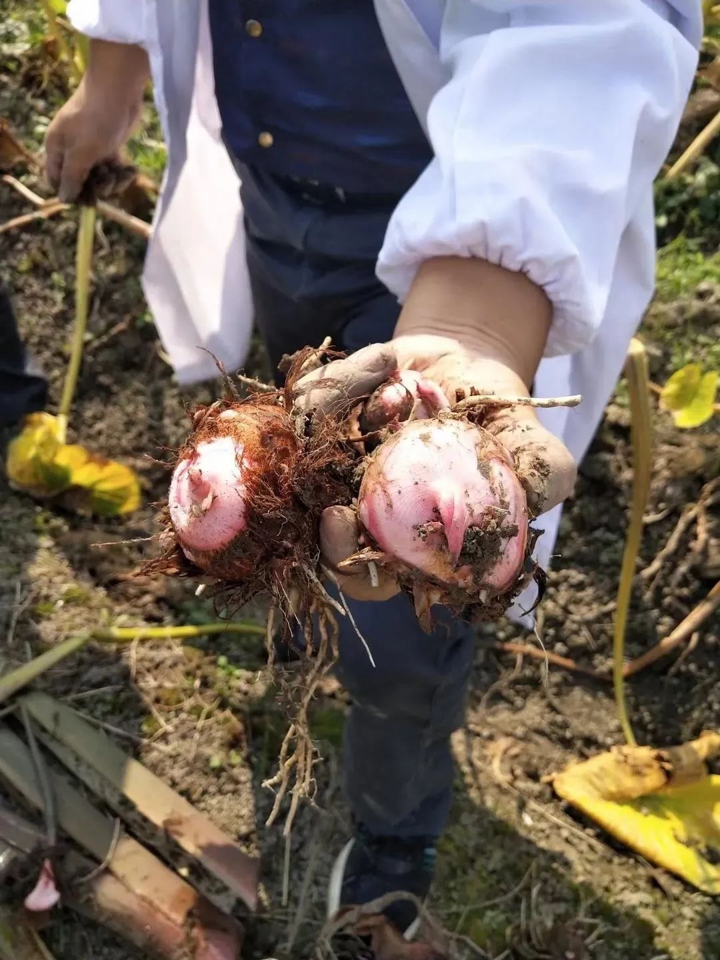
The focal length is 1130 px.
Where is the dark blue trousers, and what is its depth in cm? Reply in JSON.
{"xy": [392, 632], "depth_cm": 120.4}
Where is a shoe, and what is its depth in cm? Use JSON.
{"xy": [383, 876], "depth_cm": 139.0}
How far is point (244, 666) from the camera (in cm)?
156.0
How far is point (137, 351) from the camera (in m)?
1.852
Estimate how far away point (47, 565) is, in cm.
158.5
